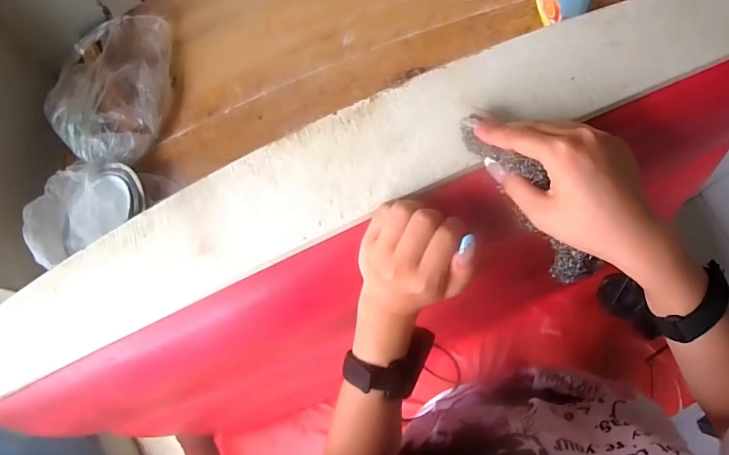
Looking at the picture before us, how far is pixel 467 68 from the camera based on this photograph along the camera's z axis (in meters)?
0.382

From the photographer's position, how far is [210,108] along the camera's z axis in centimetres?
78.8

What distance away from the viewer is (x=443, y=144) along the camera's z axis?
37.0 cm

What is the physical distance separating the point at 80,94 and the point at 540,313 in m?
0.981

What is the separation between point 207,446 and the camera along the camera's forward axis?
963 mm

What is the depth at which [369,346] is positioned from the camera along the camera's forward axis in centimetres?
39.6

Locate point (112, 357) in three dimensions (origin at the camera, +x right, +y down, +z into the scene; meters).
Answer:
(-0.250, 0.125, 0.409)

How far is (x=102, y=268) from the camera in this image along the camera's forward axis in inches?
15.97

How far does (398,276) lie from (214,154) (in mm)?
516

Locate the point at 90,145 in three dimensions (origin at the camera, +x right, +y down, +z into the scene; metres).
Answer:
(-0.477, -0.124, 0.716)

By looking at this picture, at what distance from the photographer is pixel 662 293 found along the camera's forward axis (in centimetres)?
28.0

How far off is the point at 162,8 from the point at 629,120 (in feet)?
2.957

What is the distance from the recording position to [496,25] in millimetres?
720

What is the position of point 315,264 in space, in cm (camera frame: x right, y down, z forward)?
(-4.1, 3.0, 40.0)

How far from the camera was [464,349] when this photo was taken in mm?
950
